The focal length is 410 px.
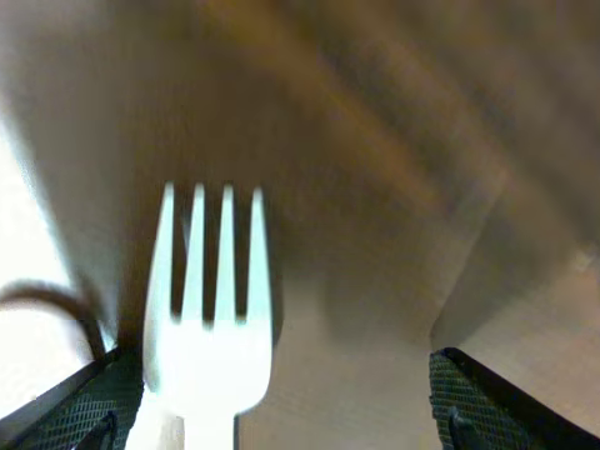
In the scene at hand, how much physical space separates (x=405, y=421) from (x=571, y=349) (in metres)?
0.05

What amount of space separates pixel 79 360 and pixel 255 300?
46 mm

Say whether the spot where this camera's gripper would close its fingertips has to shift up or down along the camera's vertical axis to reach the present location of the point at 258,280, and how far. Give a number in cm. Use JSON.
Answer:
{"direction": "up", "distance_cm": 2.3}

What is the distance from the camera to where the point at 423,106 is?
0.230 ft

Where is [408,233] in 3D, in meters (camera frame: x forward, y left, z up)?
(0.083, -0.022, -0.002)

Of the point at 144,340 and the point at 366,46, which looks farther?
the point at 144,340

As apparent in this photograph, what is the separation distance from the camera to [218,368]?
89 mm

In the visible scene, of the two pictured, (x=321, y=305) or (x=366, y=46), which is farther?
(x=321, y=305)

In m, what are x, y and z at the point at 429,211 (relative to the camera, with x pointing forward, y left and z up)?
(0.081, -0.025, 0.003)

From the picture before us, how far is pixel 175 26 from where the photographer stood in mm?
59

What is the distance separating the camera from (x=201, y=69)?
6.3 centimetres

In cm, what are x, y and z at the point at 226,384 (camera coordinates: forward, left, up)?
(9.1, 1.7, -3.6)

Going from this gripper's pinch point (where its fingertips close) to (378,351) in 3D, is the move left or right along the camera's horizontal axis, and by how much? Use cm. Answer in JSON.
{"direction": "right", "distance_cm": 2.5}

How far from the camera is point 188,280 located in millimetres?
80

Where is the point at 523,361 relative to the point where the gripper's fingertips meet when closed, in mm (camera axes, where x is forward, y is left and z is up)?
(14, -65, -2)

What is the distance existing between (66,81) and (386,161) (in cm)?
5.5

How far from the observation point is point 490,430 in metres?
0.07

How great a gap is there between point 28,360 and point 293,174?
0.08 metres

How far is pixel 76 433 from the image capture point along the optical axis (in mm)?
67

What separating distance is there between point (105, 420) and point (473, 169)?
86 millimetres

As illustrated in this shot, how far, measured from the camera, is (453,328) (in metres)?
0.10

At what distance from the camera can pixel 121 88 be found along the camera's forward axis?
2.48 inches

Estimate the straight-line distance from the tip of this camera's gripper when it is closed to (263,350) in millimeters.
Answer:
9

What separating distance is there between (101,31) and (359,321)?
0.251 ft
